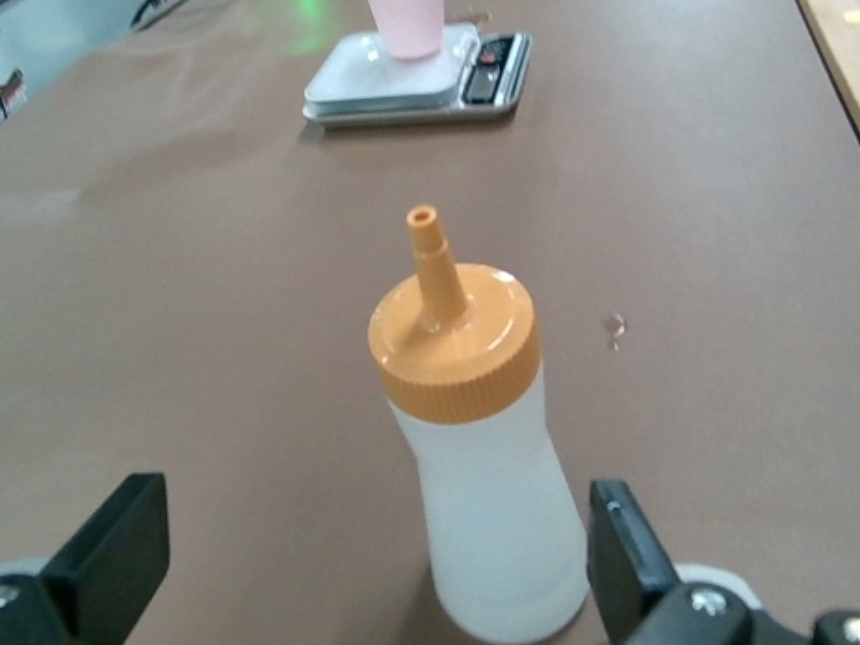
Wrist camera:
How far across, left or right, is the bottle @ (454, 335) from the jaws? Close to 1.8 centimeters to the right.
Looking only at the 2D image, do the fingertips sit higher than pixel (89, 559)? Yes.
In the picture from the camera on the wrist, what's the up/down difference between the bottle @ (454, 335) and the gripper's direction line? That's 2.3 centimeters up, gripper frame.
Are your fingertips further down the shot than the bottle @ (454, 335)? Yes.
